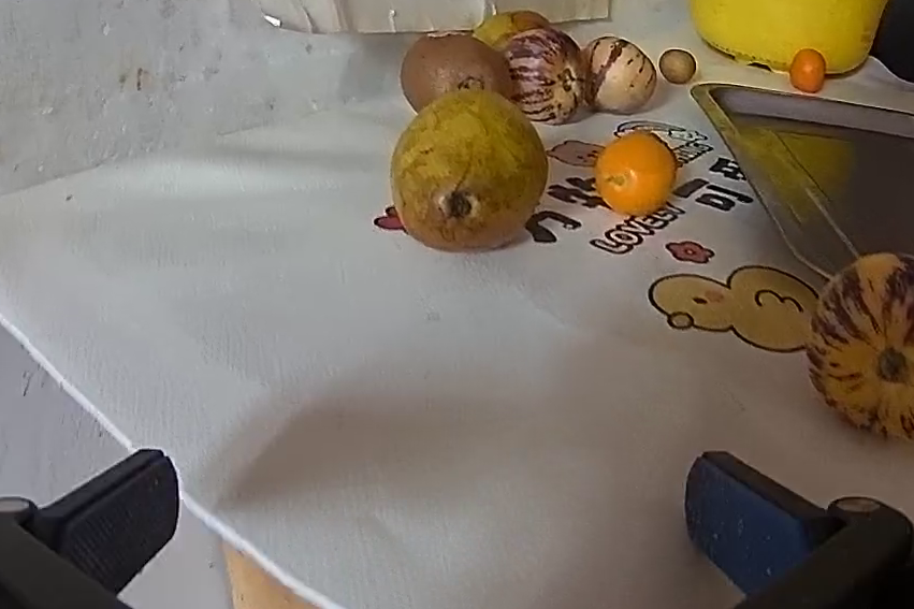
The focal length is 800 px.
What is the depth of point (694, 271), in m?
0.281
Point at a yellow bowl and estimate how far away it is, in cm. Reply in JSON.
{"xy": [755, 6], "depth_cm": 57.6}
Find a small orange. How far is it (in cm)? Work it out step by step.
Pixel: (636, 167)
Opposite edges: (635, 132), (635, 215)
Size in pixels = 215 - 132 = 83 px
Actual size: about 3.5 cm
Distance from the camera = focal length * actual size / size in pixels = 800 * 3.5 / 83 = 33.7 cm
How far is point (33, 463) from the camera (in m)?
0.353
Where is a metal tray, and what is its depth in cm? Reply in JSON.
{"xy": [851, 182], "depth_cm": 38.6}
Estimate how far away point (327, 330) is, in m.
0.233
